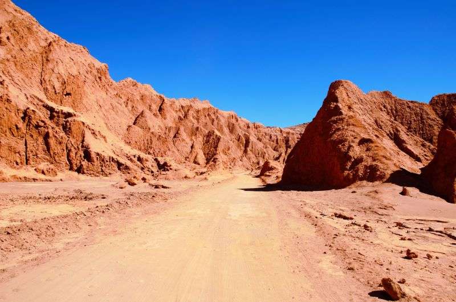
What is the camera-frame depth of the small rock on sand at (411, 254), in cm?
598.4
